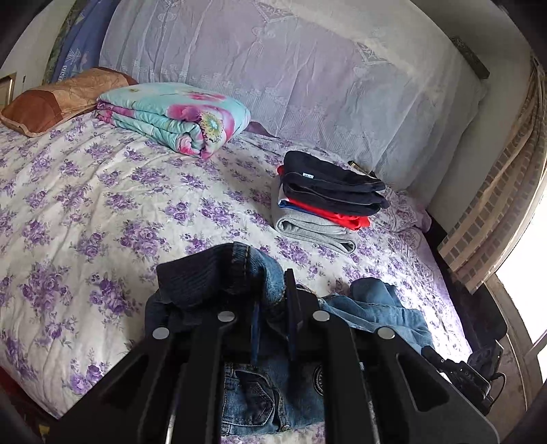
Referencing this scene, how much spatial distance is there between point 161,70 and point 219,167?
0.657m

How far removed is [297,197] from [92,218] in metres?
0.371

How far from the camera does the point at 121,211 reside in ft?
0.853

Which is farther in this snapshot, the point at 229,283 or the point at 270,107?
the point at 270,107

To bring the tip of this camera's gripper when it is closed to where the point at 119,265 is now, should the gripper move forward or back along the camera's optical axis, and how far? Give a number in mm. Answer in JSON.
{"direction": "forward", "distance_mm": 66}

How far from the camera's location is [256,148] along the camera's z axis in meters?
0.762

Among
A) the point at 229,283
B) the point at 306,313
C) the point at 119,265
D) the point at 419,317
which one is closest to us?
the point at 306,313

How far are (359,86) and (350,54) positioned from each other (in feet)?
0.500

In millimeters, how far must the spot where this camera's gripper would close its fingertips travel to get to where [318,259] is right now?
307

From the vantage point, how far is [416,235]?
816 mm

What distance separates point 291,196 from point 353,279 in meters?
0.222

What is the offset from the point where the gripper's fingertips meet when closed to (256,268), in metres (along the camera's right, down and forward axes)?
(-0.007, -0.014, -0.035)

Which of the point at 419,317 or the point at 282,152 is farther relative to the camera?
the point at 282,152

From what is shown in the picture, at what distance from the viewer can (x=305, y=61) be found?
66.0 cm

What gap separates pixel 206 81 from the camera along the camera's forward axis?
2.326 ft

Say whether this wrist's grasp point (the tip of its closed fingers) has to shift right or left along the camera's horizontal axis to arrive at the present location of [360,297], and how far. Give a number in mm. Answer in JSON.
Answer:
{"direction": "right", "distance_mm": 161}

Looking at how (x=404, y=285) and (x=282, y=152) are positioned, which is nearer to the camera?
(x=404, y=285)

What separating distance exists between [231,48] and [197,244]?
2.667 ft

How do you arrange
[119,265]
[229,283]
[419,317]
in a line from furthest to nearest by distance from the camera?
[419,317] > [119,265] > [229,283]

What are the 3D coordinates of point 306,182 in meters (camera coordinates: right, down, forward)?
(0.069, -0.083, 0.412)

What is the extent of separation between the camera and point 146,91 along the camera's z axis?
0.471 m

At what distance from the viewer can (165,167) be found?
0.394m

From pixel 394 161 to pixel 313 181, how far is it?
0.665m

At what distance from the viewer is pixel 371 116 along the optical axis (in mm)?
732

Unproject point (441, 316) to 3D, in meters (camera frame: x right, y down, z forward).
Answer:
(0.558, 0.304, 0.474)

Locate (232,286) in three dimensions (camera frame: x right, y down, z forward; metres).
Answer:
(-0.019, 0.029, 0.096)

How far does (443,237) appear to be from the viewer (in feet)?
2.633
